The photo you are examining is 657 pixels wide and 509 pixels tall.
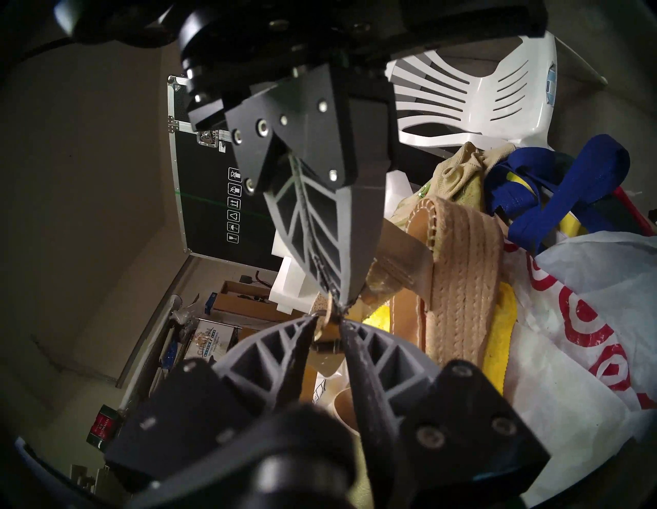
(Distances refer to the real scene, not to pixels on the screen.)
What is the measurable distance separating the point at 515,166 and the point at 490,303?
0.142 metres

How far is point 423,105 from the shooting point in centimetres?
95.1

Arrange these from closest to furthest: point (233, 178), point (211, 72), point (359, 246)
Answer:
point (211, 72)
point (359, 246)
point (233, 178)

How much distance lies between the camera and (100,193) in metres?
2.166

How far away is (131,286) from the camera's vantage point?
2.543 metres

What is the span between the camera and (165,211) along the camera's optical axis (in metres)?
3.273

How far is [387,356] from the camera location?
0.091 m

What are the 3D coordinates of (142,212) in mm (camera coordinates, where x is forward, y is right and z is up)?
(2866, -2313, 505)

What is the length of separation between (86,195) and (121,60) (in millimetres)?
1401

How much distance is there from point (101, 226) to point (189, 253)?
1661mm

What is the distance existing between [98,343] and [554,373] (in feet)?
10.147

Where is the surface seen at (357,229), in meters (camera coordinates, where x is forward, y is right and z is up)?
(0.082, 0.010, 0.008)

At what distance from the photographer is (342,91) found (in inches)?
2.41

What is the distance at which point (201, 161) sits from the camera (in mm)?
1110

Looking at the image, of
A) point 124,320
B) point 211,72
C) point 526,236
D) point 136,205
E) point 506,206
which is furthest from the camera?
point 136,205

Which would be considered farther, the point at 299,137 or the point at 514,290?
the point at 514,290

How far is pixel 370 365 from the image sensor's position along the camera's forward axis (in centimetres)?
8.7

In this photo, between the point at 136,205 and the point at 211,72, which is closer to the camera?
the point at 211,72

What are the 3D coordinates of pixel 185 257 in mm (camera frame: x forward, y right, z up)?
(3060, -1822, -67)

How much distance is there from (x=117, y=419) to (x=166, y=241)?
233.3 centimetres

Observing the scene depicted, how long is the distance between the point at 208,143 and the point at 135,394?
74.77 inches

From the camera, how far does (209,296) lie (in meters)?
2.825

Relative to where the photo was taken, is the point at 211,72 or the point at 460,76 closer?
the point at 211,72
